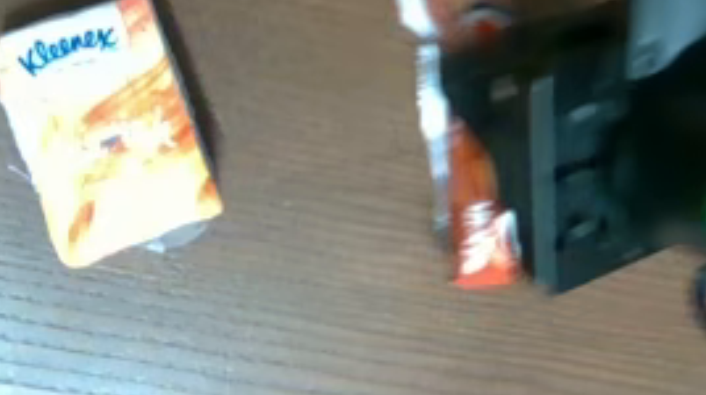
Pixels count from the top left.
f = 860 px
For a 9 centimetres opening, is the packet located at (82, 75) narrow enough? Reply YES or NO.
YES
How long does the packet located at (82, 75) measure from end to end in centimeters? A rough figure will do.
7 centimetres
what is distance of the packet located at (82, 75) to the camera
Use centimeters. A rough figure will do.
26 centimetres
